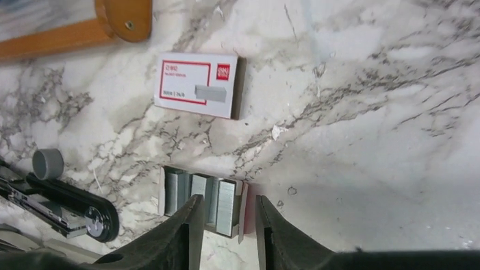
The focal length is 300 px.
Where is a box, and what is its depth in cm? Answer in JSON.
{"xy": [196, 83], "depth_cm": 19.9}
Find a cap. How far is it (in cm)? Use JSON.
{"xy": [48, 162], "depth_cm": 30.1}
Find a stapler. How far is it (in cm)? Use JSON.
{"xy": [53, 199], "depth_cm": 30.0}
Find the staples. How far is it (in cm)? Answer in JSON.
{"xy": [200, 183], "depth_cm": 20.5}
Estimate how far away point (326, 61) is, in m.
0.164
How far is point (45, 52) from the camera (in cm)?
26.9
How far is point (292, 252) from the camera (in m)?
0.077
